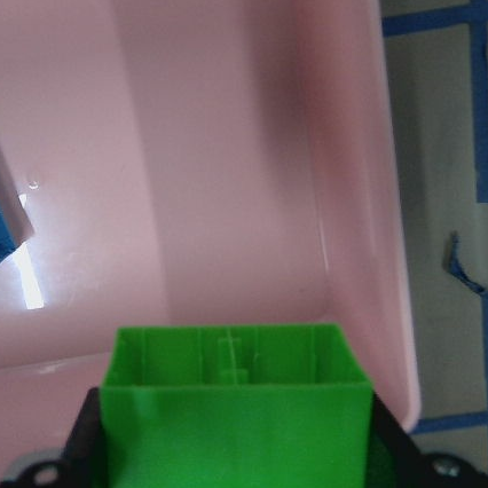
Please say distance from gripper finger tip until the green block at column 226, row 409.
Around 3.8 centimeters to the green block at column 226, row 409.
